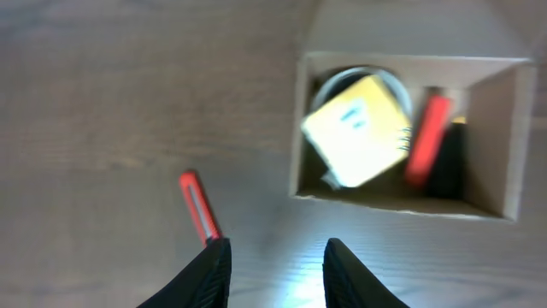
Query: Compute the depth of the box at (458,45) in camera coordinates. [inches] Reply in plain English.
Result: The depth is 9.3 inches.
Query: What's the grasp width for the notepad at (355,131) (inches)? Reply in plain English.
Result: Somewhere near 3.2 inches.
